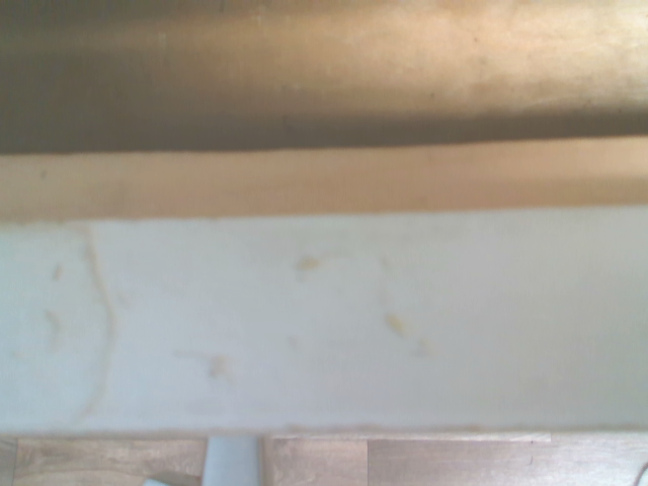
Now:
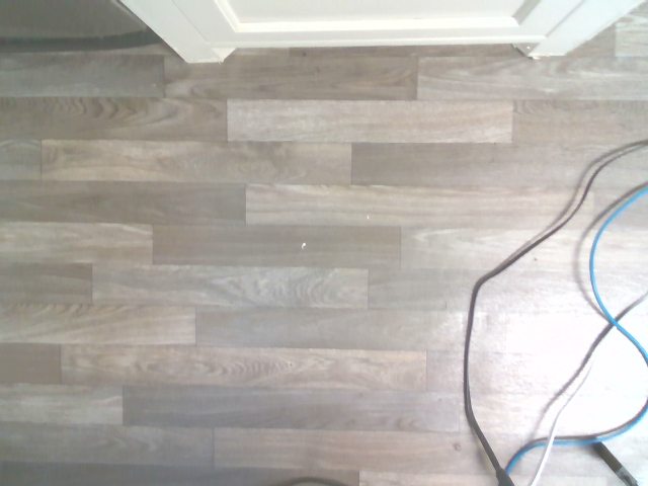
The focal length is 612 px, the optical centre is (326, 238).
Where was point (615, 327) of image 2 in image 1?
out of view
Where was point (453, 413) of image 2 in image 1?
out of view
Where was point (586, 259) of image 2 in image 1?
out of view
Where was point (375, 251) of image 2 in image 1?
out of view
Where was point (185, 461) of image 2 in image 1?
out of view
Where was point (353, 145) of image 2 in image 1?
[366, 443]
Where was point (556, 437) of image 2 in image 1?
out of view
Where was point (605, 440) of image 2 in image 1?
out of view
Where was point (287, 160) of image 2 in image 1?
[290, 461]
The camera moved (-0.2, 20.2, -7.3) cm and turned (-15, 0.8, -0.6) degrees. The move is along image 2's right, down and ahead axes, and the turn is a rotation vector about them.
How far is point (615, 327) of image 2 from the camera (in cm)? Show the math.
Same point in image 1: out of view, so can't triangulate
Depth ≈ 98.3 cm
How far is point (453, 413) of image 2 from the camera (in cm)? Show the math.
Same point in image 1: out of view, so can't triangulate
Depth ≈ 100.7 cm
